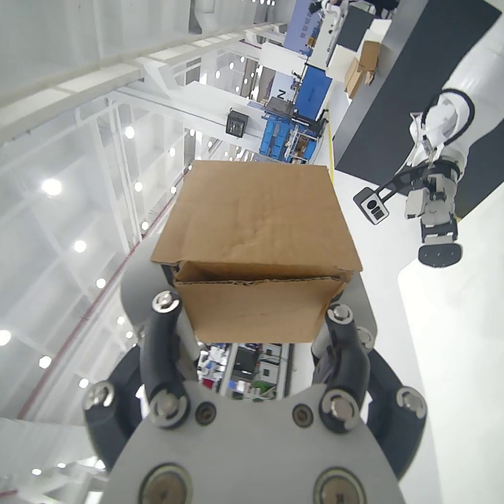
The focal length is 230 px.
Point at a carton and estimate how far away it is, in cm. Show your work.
Pixel: (250, 229)
Opposite edges: (153, 251), (356, 252)
Size in pixels = sqrt((356 - 153)**2 + (252 - 251)**2) = 203 px
Actual size ~ 8.6 cm
Distance from the camera = focal length * actual size / size in pixels = 230 * 8.6 / 203 = 9.7 cm
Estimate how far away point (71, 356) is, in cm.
497.4
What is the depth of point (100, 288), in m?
5.763
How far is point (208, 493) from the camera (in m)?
0.046
